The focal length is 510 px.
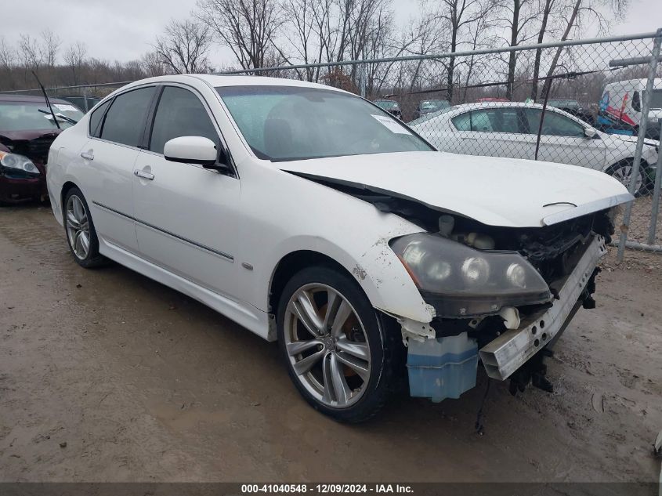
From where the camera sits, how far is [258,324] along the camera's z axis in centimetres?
280

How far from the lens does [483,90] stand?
19.9 ft

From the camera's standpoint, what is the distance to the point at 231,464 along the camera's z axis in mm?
2238

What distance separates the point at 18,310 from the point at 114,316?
2.52 feet

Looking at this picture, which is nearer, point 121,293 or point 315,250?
point 315,250

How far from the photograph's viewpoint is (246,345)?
10.9 feet

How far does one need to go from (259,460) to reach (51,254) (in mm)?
4076

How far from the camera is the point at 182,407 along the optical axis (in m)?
2.64

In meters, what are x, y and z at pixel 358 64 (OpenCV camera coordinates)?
(0.38, -2.56, 7.10)

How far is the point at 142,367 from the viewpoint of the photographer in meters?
3.02

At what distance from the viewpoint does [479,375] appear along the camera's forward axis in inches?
112

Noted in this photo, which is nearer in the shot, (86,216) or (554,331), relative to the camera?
(554,331)

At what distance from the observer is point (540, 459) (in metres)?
2.30

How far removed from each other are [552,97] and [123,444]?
217 inches

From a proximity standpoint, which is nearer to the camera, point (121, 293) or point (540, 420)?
point (540, 420)

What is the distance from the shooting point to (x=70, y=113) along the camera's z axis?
28.1 ft

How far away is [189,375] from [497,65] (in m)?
4.67

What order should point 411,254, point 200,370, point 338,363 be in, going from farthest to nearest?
1. point 200,370
2. point 338,363
3. point 411,254

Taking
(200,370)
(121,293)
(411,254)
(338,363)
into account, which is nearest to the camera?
(411,254)

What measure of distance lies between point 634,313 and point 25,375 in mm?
4288

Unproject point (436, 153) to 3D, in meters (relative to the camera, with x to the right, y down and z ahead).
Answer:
(0.71, -0.63, 3.43)

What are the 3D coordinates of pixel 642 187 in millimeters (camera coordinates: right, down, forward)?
(3865, -750, 6309)

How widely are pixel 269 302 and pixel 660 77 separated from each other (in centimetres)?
506
